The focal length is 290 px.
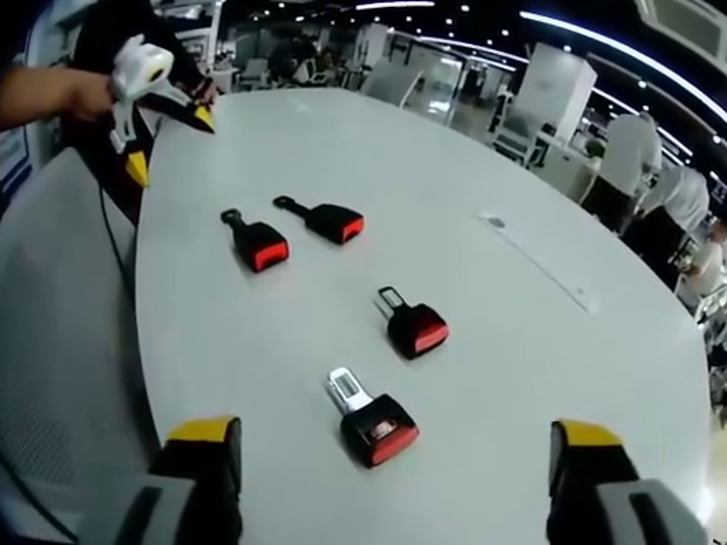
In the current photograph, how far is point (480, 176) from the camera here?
736 mm

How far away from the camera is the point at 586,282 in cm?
44.7

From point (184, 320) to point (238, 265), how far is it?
0.098 m

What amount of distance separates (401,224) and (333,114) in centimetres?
80.0

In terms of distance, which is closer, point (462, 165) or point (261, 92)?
point (462, 165)

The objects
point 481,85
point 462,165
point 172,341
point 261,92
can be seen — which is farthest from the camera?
point 481,85

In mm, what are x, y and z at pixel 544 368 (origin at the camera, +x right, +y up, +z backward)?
(215, -112, -283)

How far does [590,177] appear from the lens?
2.222 meters

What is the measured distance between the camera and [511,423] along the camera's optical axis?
228 mm

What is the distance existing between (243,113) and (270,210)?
804 mm

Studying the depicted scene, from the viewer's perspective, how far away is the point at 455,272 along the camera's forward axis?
1.268 feet

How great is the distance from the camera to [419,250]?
16.14 inches

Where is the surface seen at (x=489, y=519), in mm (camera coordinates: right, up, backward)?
(101, -202, -156)

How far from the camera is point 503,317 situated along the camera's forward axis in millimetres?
336

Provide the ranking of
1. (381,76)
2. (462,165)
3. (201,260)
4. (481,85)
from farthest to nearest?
(481,85) → (381,76) → (462,165) → (201,260)

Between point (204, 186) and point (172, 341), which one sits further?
point (204, 186)

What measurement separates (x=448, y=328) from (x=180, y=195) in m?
0.490

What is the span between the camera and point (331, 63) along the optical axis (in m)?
4.089

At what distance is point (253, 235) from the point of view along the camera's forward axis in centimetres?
32.9

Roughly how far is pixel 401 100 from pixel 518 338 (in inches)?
59.69

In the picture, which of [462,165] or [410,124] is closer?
[462,165]

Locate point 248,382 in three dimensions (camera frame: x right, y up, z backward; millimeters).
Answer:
(-103, -94, -228)

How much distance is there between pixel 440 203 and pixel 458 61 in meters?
5.809
